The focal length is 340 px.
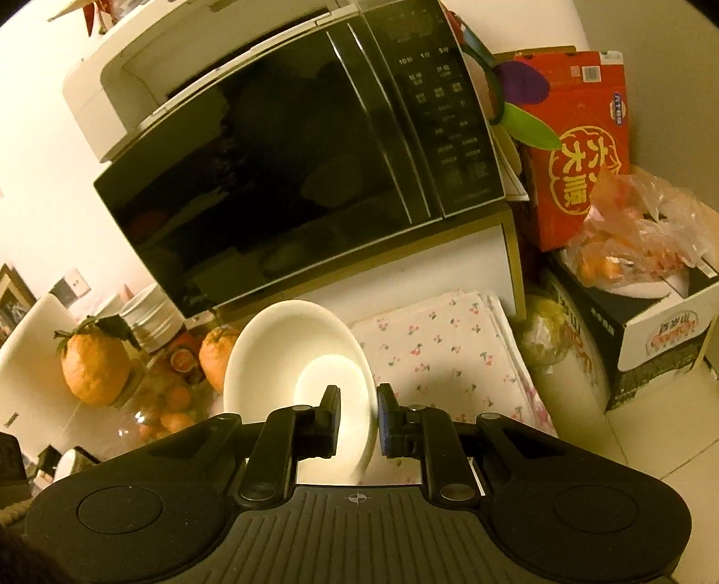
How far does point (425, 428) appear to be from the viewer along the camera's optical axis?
0.081 meters

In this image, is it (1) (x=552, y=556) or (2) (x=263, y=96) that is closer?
(1) (x=552, y=556)

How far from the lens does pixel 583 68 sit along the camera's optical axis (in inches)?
13.62

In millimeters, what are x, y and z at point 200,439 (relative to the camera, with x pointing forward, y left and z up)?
(73, 40, -37)

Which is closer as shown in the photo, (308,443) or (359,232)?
(308,443)

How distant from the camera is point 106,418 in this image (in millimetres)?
389

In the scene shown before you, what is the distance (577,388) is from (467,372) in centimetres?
40.9

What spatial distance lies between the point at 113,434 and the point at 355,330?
42.0 cm

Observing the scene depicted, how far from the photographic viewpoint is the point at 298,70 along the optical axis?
0.274 meters

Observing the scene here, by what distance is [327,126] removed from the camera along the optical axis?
306mm

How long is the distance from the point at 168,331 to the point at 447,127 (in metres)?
0.464

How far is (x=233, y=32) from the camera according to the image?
299 mm

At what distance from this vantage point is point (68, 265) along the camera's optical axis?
0.762 meters

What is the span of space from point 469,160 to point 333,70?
168mm

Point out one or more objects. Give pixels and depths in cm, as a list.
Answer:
- brass-edged shelf [513,252]: 45.0 cm
- black-fronted microwave [285,179]: 33.6 cm

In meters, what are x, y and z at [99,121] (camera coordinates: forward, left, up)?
(0.268, 0.299, 0.203)

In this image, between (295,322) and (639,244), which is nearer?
(295,322)

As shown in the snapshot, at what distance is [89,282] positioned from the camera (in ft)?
2.615
